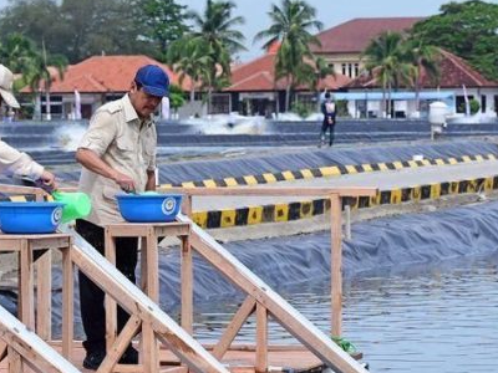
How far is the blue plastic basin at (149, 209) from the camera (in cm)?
1182.8
